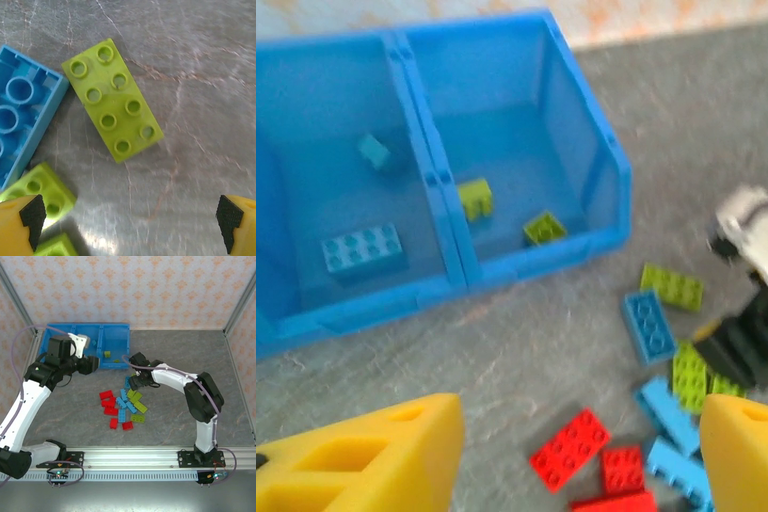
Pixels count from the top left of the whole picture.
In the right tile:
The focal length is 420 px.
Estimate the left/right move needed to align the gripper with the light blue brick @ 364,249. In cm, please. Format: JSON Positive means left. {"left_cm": 19.5}
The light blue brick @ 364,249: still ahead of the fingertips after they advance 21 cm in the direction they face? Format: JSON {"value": true}
